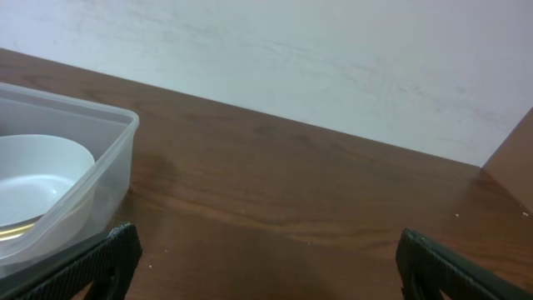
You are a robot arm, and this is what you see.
- Is the container at pixel [98, 125] found on the right side of the jaws from the camera's view?
- no
- How far to the left or right of where the gripper is pointing is the white bowl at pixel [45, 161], in meters? Use a full sentence.
- To line the gripper up with the white bowl, it needs to move 0.220m left.
- What's the along-axis gap between the gripper tips and the container at pixel [98, 125], in meters? Use a full sentence.
- The fingertips would come level with the container at pixel [98, 125] after a forward move of 0.193m.
